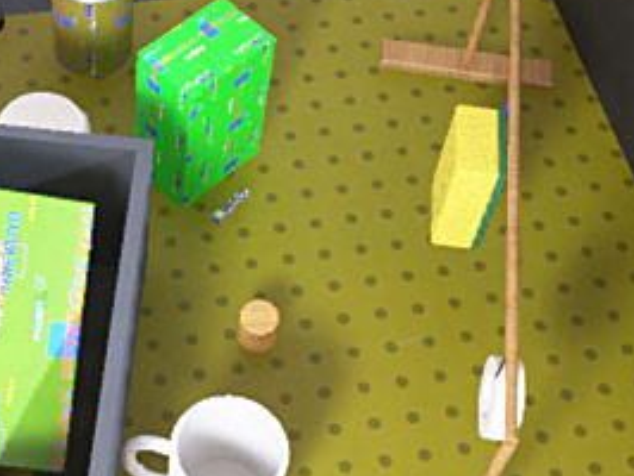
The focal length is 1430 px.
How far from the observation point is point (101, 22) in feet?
4.083

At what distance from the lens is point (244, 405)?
103.4 cm

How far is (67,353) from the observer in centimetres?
99.2

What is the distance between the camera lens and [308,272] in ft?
4.009

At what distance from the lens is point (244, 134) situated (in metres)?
1.236

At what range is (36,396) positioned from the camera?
980 mm

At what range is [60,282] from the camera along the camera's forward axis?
996mm

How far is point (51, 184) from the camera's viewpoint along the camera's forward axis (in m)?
1.101
